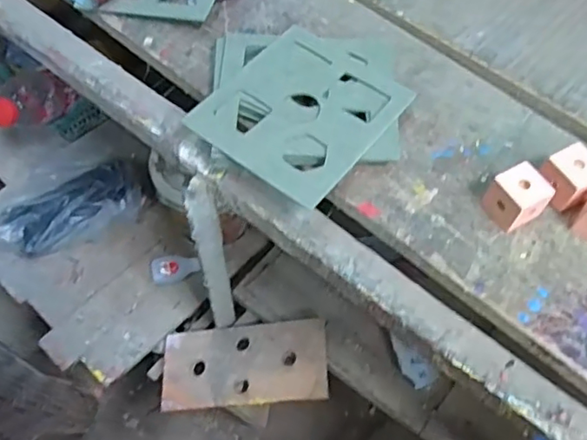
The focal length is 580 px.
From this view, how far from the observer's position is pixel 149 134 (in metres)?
0.486

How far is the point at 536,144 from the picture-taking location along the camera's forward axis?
451 millimetres

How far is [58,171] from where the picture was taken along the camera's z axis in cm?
79.1

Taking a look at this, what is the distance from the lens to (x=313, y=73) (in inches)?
18.09

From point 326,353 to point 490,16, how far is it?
0.392 metres

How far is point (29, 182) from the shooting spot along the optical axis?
79.4cm

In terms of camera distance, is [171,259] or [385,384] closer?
[385,384]

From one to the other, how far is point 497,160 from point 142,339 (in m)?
0.473

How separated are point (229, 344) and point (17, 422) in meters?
0.286

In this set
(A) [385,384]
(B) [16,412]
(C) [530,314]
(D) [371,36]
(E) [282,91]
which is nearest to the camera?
(C) [530,314]

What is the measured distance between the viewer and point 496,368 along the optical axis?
382 millimetres

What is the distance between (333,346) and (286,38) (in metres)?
0.359

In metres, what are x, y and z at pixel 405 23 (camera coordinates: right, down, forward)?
(0.100, -0.175, 0.518)

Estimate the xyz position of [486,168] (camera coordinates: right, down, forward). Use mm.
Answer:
(147, -39, 438)

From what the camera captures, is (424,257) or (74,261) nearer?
(424,257)

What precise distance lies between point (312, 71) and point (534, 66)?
19.3 cm

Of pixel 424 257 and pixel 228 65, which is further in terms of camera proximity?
pixel 228 65

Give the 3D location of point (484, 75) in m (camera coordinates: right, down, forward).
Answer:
(0.162, -0.122, 0.487)

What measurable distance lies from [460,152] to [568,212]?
0.294 ft

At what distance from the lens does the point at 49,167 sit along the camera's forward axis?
0.806 meters

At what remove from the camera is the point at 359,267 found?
1.369 ft

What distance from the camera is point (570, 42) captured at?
1.682 feet

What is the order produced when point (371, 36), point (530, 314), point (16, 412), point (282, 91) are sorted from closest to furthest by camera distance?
point (530, 314)
point (282, 91)
point (371, 36)
point (16, 412)
